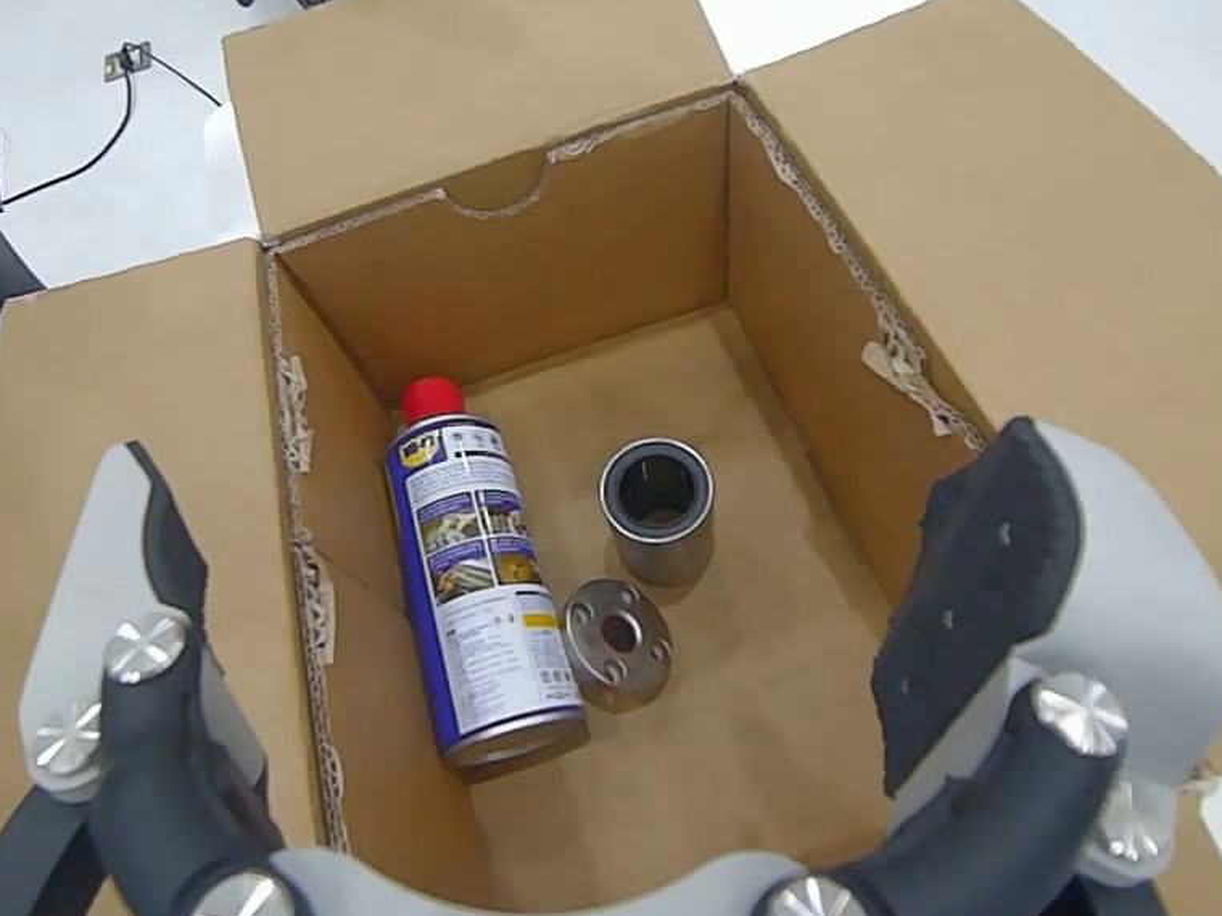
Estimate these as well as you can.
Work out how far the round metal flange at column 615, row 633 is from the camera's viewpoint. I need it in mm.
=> 361
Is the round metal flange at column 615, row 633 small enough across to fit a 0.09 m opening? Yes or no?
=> Yes.
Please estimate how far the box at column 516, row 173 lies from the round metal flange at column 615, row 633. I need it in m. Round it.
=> 0.22
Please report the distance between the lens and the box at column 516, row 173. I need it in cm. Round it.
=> 36
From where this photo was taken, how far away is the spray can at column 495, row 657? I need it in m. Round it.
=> 0.33
